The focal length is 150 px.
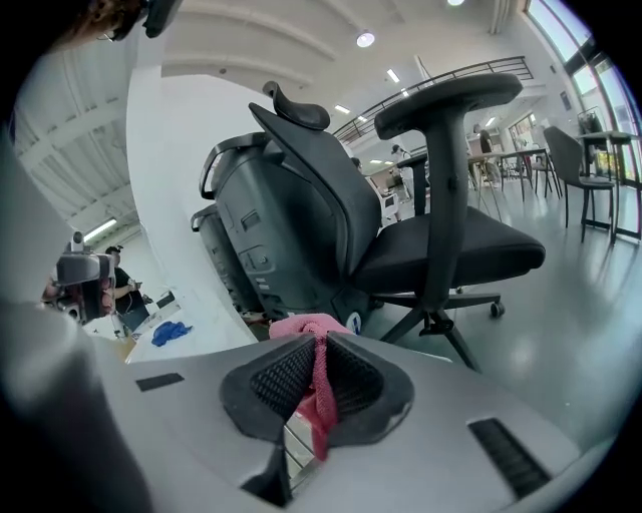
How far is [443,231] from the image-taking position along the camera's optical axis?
19.2 cm

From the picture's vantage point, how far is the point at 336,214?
14.45 inches

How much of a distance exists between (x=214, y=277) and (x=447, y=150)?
0.984 m

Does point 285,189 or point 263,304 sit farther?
point 263,304

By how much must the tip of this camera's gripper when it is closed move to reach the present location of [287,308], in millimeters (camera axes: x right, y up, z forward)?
(-153, -177, 567)

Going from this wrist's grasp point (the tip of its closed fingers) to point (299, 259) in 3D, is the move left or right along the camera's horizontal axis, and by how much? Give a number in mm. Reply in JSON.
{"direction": "left", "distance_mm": 78}

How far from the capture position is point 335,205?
1.165ft

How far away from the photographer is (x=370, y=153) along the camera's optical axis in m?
4.456

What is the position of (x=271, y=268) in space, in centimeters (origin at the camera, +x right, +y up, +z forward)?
(-20.9, -4.0, 60.7)

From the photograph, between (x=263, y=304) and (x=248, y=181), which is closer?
(x=248, y=181)

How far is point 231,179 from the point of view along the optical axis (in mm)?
520

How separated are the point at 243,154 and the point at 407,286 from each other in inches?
26.47

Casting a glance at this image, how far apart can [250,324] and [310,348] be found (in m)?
1.335

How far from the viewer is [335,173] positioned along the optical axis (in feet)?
1.265

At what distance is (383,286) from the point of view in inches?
13.58

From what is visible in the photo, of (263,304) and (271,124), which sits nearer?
(271,124)

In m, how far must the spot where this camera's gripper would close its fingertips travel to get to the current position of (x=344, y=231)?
0.282

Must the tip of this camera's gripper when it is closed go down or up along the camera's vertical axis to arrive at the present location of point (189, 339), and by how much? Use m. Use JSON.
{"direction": "down", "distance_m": 0.248}

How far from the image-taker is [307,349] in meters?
0.093

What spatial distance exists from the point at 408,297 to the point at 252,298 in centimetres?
107.6

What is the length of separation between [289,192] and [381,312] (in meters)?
0.768

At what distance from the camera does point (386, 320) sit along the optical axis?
0.734m

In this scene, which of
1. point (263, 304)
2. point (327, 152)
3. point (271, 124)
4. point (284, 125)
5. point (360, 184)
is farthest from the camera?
point (263, 304)

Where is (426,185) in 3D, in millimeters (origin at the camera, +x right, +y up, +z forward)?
(489, 340, 587)

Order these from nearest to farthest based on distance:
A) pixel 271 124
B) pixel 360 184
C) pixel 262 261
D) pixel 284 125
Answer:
pixel 271 124
pixel 284 125
pixel 360 184
pixel 262 261

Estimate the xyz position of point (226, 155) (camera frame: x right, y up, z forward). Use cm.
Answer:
(-37.8, 40.6, 47.2)

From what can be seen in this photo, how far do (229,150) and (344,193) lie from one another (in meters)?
0.491
